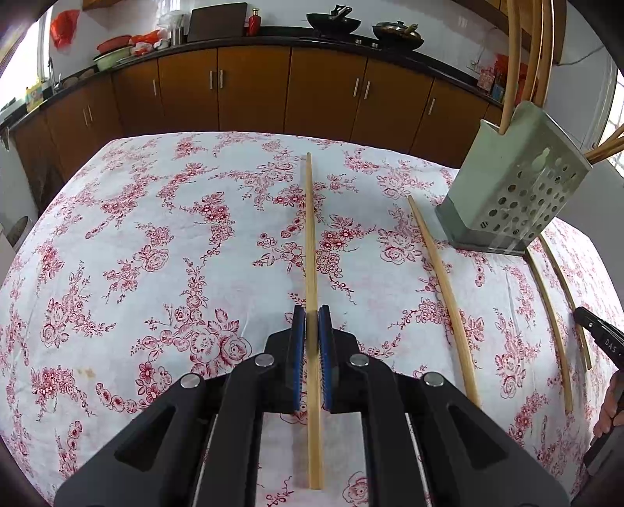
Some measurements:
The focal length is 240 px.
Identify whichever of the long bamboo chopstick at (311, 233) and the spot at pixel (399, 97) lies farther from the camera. spot at pixel (399, 97)
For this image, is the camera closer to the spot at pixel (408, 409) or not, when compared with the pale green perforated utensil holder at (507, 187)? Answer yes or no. yes
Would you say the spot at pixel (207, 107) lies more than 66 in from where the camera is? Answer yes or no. no
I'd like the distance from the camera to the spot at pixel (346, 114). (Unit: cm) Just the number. 110.9
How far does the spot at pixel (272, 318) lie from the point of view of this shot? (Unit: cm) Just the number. 12.5
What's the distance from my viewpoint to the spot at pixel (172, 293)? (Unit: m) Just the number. 0.123
